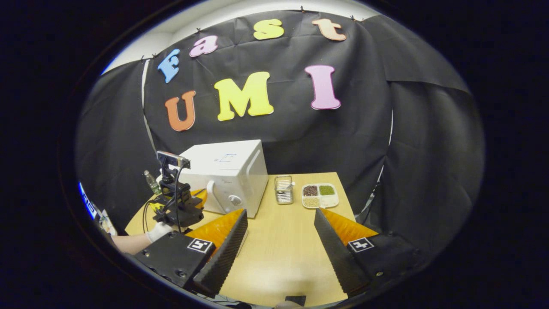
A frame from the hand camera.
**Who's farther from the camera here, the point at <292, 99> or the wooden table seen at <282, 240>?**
the point at <292, 99>

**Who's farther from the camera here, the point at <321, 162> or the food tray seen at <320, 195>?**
the point at <321, 162>

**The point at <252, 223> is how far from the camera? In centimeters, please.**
50.0 centimeters

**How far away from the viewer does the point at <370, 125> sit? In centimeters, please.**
69.1 centimeters

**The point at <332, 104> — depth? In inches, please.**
27.0 inches

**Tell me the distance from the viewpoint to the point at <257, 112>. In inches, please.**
30.9 inches

